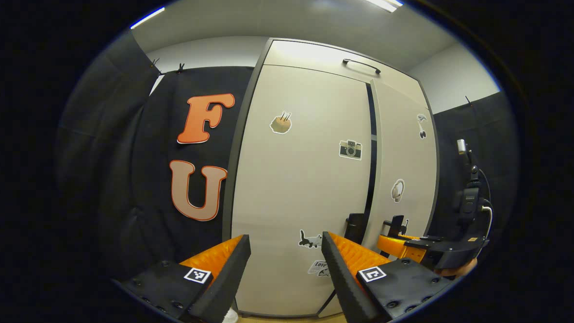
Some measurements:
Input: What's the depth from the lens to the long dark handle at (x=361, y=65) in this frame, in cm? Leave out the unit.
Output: 31.6
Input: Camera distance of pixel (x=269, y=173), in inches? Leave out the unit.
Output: 10.1
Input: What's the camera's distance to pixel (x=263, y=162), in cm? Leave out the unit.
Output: 25.9
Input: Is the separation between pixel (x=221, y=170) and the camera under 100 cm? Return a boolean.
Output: True
